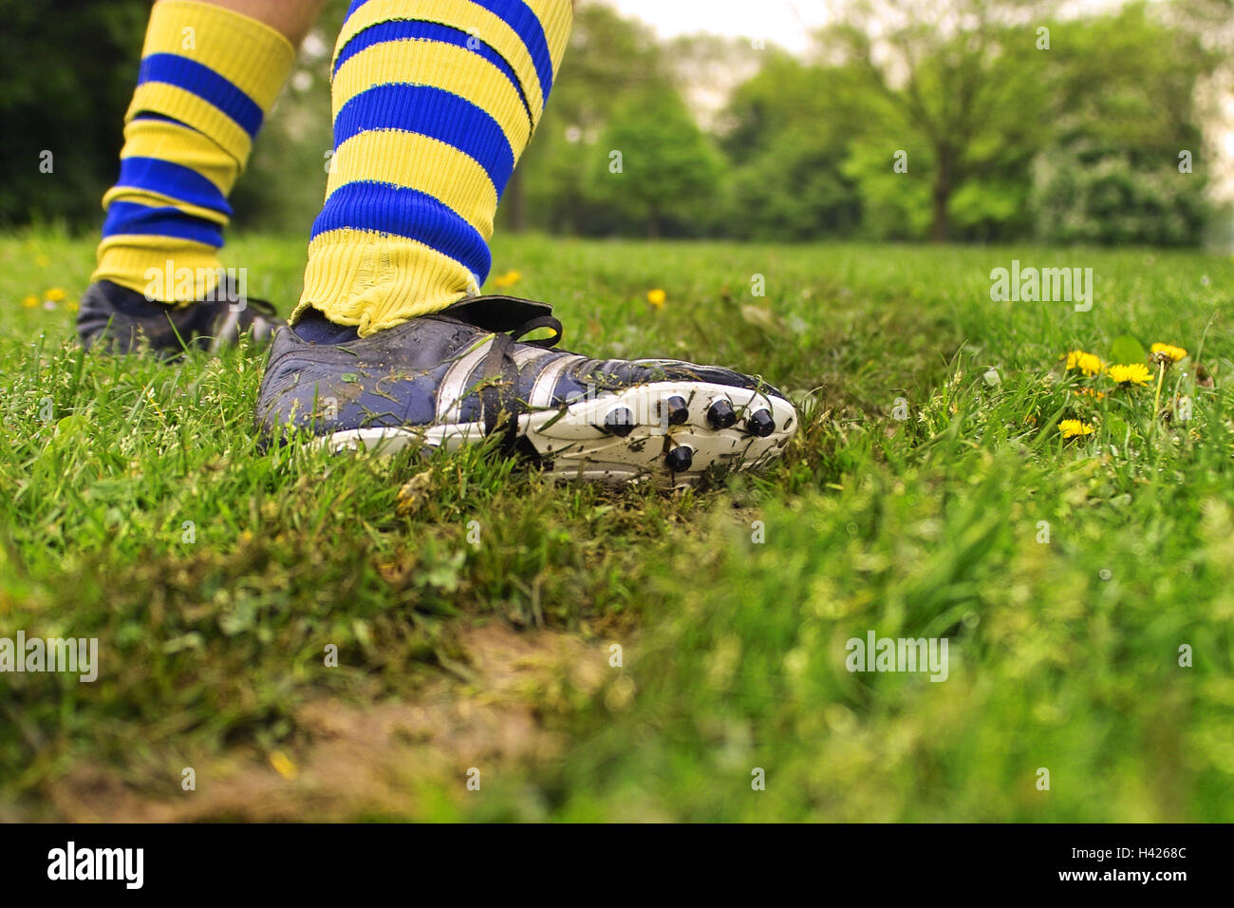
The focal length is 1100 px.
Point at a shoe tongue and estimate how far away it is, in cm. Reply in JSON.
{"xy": [496, 312], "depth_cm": 62.2}
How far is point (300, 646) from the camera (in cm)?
41.6
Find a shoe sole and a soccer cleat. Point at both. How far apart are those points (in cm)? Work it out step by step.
Shoe sole: at (626, 441), depth ≈ 54.8 cm
Soccer cleat: at (516, 397), depth ≈ 55.4 cm
Difference in the image plane ≈ 6.0 cm
Depth difference = 55.4 - 54.8 = 0.6 cm
Total distance = √(difference in the image plane² + depth difference²) = √(6.0² + 0.6²) = 6.0 cm
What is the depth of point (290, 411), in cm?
54.9
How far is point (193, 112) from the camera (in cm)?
74.3
